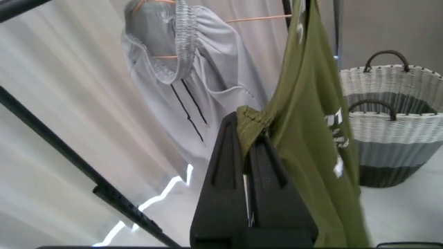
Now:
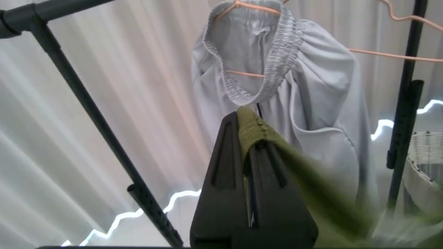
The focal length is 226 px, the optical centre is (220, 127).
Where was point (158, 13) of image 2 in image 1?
[65, 27]
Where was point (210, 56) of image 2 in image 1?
[135, 47]
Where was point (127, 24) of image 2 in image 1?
[33, 44]
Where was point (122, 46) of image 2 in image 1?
[34, 69]
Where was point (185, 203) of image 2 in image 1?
[152, 208]
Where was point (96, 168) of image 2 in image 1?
[43, 207]
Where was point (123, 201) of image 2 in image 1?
[86, 231]
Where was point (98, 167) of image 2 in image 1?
[45, 204]
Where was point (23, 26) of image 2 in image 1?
out of view
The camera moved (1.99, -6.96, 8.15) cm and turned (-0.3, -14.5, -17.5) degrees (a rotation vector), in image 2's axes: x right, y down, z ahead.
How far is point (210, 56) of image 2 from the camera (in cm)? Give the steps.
In image 1: (135, 47)
Lens distortion: small
Corrected for the turn = (135, 47) rotated by (0.3, 14.5, 17.5) degrees = (221, 37)
Shift in y = 37 - 56 = -19 px
Pixels from centre = 37 - 127 = -90 px
Depth = (focal length * move down - pixels from centre * move ahead) / shift = (226 * (-6.96) - (-90) * 8.15) / (-19) = (-1572.96 - (-733.5)) / (-19) = -839.46 / (-19) = 44.2 cm
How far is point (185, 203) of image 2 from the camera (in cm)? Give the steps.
In image 1: (152, 208)
Lens distortion: small
Corrected for the turn = (152, 208) rotated by (0.3, 14.5, 17.5) degrees = (191, 188)
Shift in y = 188 - 203 = -15 px
Pixels from centre = 188 - 127 = 61 px
Depth = (focal length * move down - pixels from centre * move ahead) / shift = (226 * (-6.96) - 61 * 8.15) / (-15) = (-1572.96 - 497.15) / (-15) = -2070.11 / (-15) = 138.0 cm
